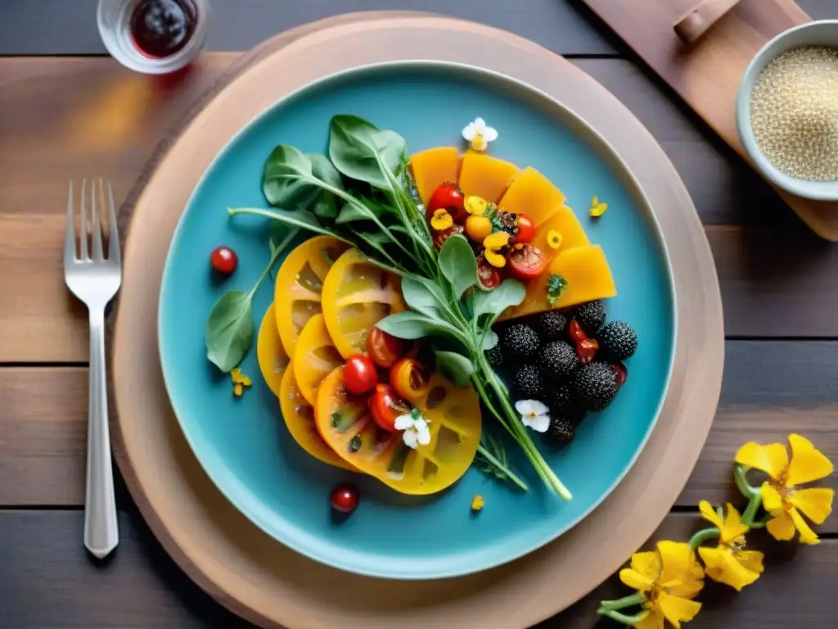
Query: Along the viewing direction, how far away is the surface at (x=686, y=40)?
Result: roughly 662 mm
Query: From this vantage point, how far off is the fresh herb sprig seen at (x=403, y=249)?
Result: roughly 625 mm
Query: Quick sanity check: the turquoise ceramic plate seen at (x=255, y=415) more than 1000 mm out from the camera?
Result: no
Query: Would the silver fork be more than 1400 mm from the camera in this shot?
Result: no
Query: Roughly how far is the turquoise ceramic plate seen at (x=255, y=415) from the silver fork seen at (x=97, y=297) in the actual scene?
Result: roughly 106 mm
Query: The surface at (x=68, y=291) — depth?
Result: roughly 664 mm
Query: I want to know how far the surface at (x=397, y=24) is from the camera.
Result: roughly 665 mm
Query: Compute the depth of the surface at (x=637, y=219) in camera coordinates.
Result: roughly 651 mm
